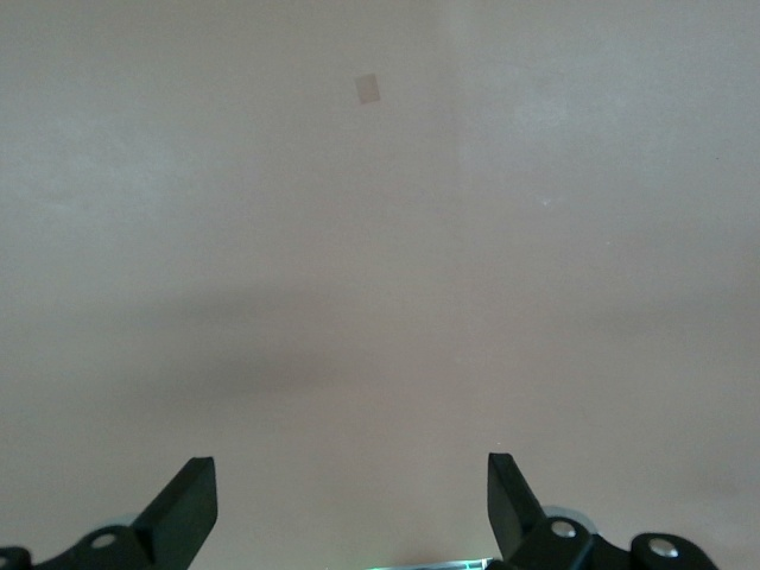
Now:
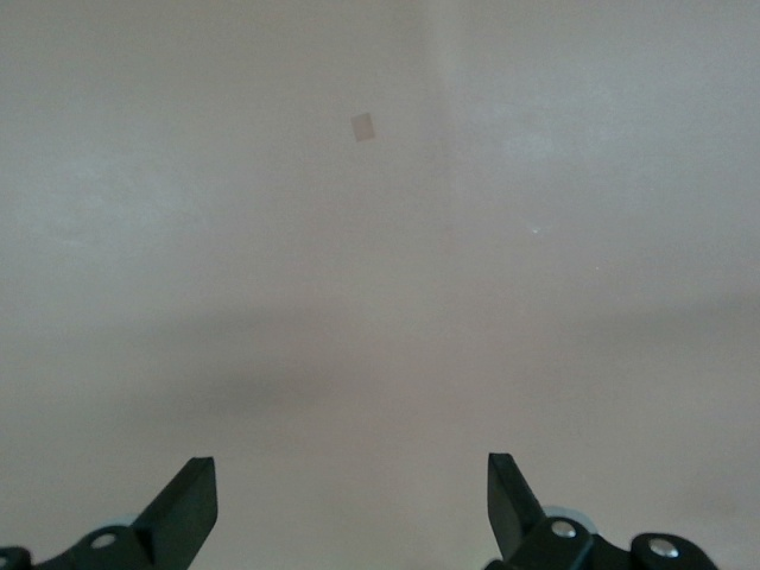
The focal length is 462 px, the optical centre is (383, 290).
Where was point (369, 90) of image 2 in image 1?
[375, 49]
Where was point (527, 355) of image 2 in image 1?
[533, 332]
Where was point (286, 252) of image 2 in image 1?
[285, 220]
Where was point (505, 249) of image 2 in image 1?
[513, 222]
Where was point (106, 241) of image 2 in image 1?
[95, 205]
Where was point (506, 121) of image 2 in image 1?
[519, 85]
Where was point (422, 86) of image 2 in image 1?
[431, 45]
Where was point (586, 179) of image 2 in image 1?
[600, 149]
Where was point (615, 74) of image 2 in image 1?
[636, 36]
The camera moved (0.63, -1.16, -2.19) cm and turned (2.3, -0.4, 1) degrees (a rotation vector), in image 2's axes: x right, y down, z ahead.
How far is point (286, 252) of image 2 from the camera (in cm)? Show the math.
In image 1: (285, 220)
Lens distortion: small
Corrected for the turn = (285, 220) rotated by (-2.3, 0.4, -1) degrees = (288, 241)
Parallax in y = 241 - 252 = -11 px
Pixels from centre = 241 - 290 = -49 px
Depth = (focal length * move down - pixels from centre * move ahead) / parallax = (462 * (-1.16) - (-49) * (-2.19)) / (-11) = (-535.92 - 107.31) / (-11) = -643.23 / (-11) = 58.5 cm
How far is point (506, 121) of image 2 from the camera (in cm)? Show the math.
In image 1: (519, 85)
Lens distortion: small
Corrected for the turn = (519, 85) rotated by (-2.3, 0.4, -1) degrees = (517, 104)
Parallax in y = 104 - 121 = -17 px
Pixels from centre = 104 - 290 = -186 px
Depth = (focal length * move down - pixels from centre * move ahead) / parallax = (462 * (-1.16) - (-186) * (-2.19)) / (-17) = (-535.92 - 407.34) / (-17) = -943.26 / (-17) = 55.5 cm
